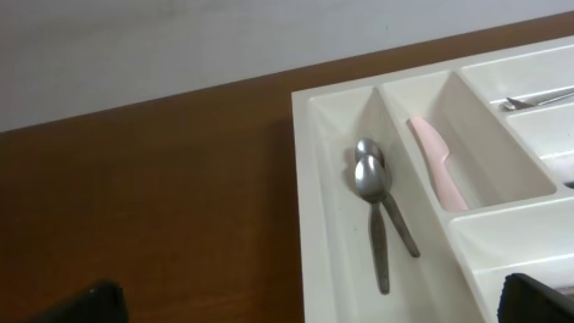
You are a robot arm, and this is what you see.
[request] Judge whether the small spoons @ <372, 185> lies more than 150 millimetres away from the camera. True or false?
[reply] True.
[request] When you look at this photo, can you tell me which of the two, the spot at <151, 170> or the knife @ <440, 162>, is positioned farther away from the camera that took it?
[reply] The spot at <151, 170>.
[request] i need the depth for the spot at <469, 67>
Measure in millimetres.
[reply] 399 millimetres.
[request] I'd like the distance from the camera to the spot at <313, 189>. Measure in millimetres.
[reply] 294 millimetres.
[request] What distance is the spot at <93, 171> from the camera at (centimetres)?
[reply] 50.3 centimetres.
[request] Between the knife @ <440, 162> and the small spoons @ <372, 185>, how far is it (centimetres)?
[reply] 7.4 centimetres.
